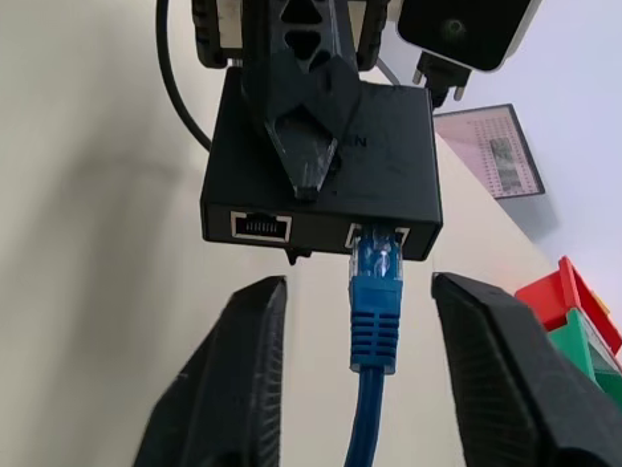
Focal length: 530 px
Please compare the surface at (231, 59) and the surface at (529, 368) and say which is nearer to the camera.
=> Looks like the surface at (529, 368).
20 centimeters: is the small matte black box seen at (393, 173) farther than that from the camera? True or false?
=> False
